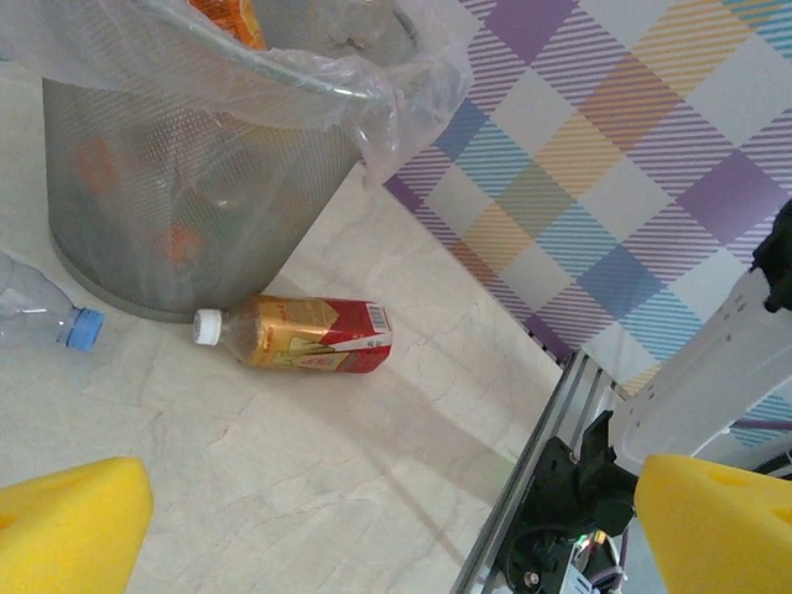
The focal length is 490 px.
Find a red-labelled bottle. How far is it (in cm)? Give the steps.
Pixel: (309, 337)
Opposite edges: (194, 328), (391, 338)
Size in pixels = √((391 - 194)² + (338 - 328)²) = 197 px
True size ≈ 18.0 cm
Depth = focal length × true size / size in pixels = 490 × 18.0 / 197 = 44.8 cm
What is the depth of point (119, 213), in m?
0.34
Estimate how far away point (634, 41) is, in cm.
58.7
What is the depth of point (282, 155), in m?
0.31
